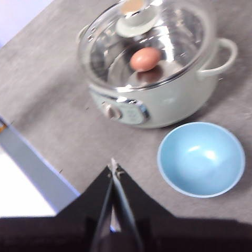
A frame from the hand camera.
Query: Guess how far the plate at <201, 159> is from the lens. (Unit: mm) Number only.
Result: 391
Query: Give the along-axis distance from the fingertip plane to the steamer at <162, 100>. (Unit: mm) Number only.
Result: 239
Query: Is the plate at <201, 159> to your left, gripper-wise? True or false?
Result: False.
